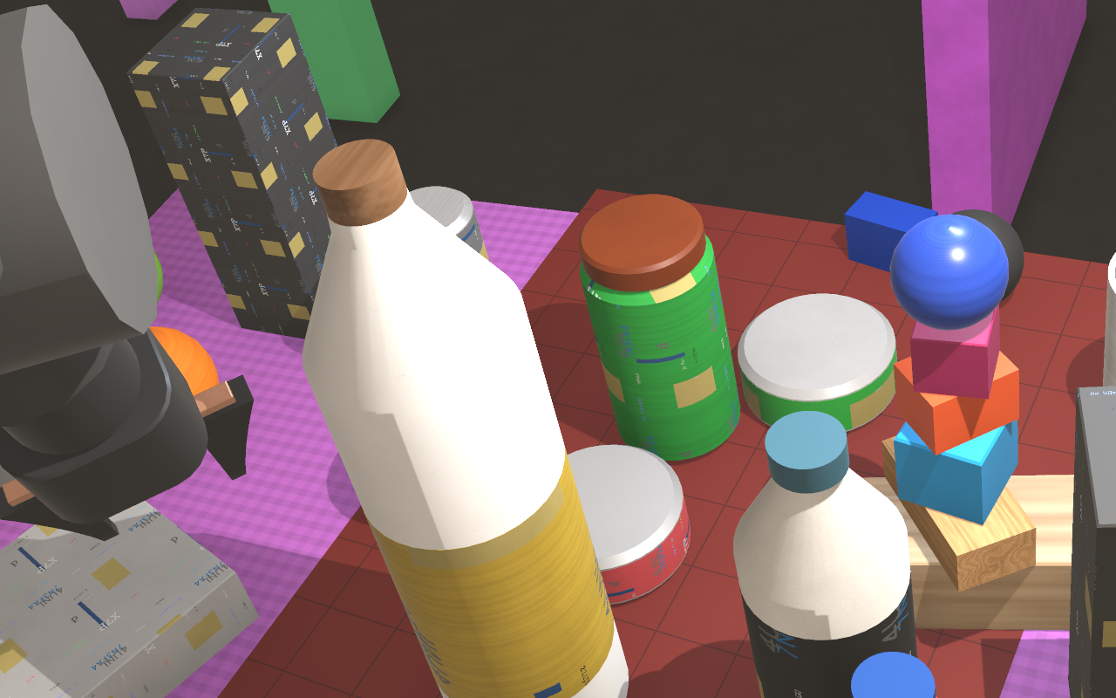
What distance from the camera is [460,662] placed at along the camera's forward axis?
0.658m

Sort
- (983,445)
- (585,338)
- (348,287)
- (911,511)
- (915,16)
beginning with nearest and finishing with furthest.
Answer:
(348,287), (983,445), (911,511), (585,338), (915,16)

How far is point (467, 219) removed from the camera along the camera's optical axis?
2.657ft

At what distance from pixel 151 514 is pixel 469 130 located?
1.865m

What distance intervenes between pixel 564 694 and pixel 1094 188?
173.1 cm

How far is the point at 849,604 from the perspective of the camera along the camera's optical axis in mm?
575

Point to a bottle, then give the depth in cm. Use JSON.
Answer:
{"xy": [454, 445], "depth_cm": 56.8}

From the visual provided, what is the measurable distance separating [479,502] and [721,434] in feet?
0.853

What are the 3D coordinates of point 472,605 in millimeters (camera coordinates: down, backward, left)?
(105, -627, 35)

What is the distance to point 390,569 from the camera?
2.110 feet

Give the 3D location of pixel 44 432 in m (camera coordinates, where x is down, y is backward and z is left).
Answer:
(0.029, -0.534, 0.179)

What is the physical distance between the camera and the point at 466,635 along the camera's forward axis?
0.642m

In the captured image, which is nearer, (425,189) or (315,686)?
(315,686)

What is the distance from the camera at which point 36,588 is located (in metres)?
0.803

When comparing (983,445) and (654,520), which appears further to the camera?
(654,520)

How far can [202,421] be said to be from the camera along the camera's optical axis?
0.611m

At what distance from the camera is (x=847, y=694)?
0.611m

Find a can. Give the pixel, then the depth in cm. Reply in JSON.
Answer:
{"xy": [819, 359], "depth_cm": 81.5}

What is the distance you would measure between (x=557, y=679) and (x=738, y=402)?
0.741ft
